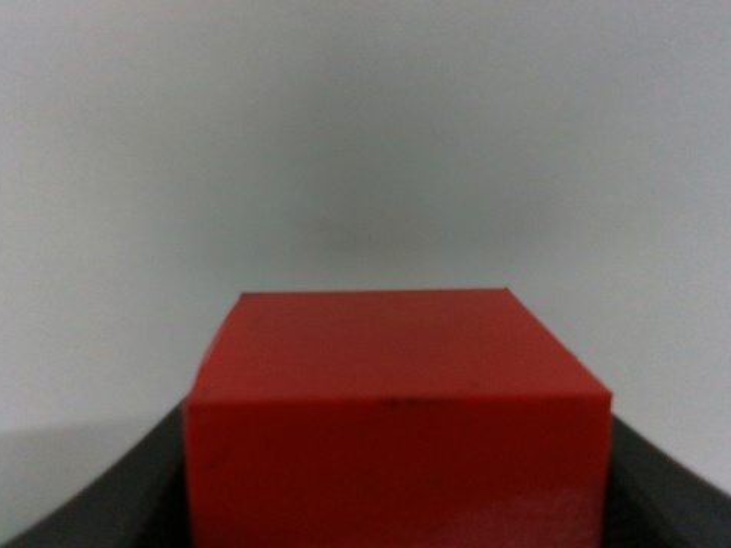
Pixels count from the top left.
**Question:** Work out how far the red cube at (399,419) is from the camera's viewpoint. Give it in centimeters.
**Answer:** 7.8 centimeters

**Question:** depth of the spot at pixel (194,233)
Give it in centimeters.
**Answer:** 17.3 centimeters

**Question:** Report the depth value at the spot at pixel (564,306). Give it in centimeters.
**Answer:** 17.9 centimeters

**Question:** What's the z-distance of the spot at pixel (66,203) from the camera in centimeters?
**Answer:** 17.1 centimeters

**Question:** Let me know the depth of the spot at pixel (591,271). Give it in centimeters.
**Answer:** 17.8 centimeters

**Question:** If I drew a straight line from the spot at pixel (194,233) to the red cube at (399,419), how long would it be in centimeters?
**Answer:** 10.9 centimeters

